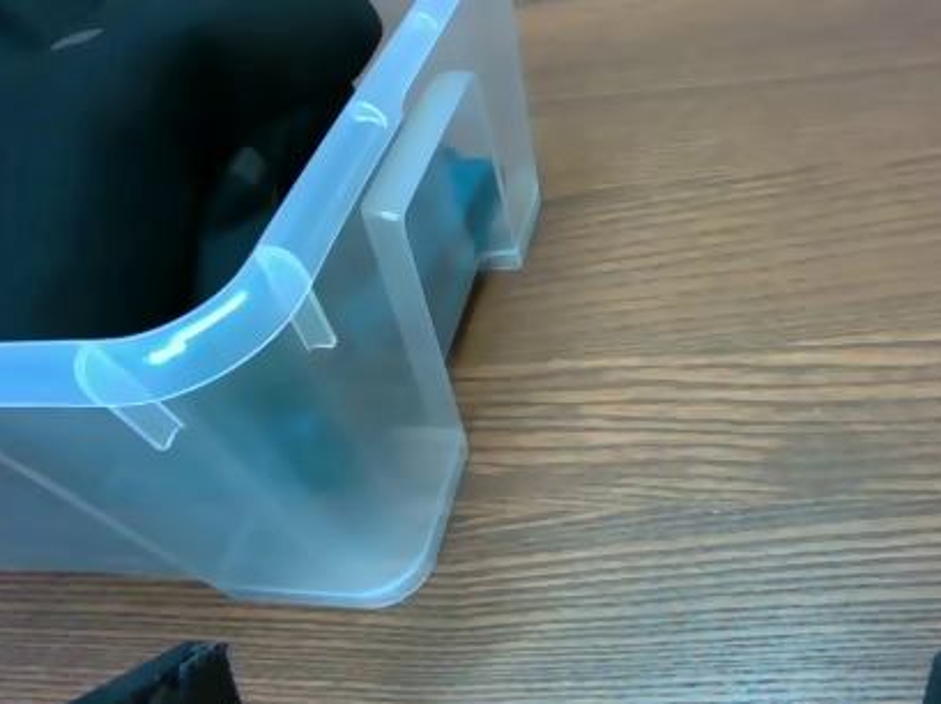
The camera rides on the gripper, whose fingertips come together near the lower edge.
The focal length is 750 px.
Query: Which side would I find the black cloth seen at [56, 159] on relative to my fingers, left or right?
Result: left
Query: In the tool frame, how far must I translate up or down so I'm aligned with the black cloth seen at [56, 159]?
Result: up 4.8 cm
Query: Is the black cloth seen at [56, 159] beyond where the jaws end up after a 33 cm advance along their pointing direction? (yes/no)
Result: no
